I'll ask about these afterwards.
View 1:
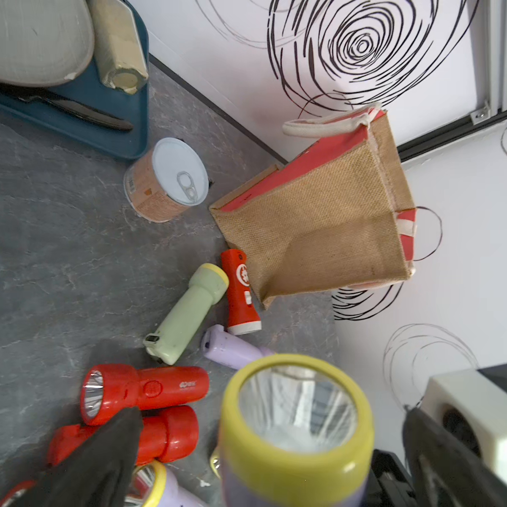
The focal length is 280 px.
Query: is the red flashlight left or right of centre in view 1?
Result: left
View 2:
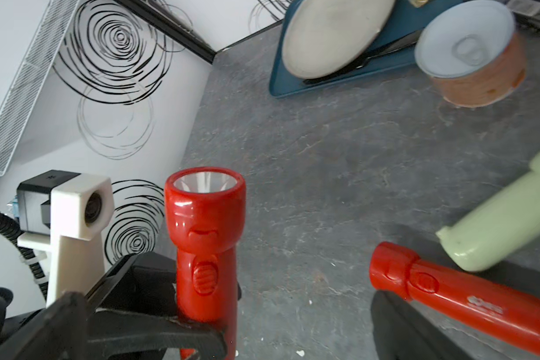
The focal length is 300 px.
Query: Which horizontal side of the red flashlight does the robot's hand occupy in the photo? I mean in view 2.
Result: left
